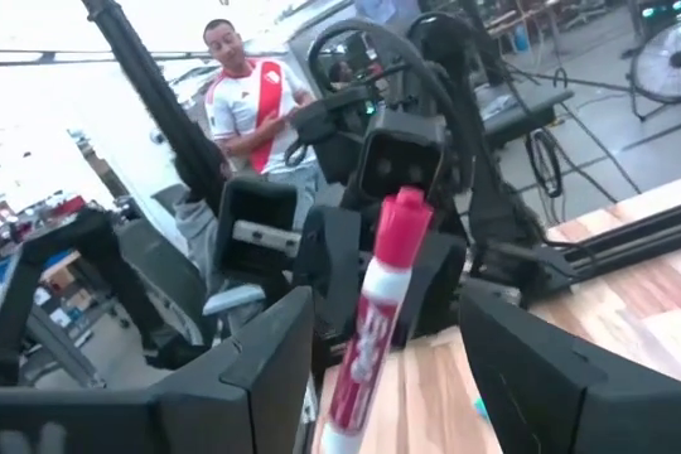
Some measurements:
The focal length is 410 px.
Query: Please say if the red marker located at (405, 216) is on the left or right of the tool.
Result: right
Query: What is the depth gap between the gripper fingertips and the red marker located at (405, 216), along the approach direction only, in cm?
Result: roughly 4.8 cm
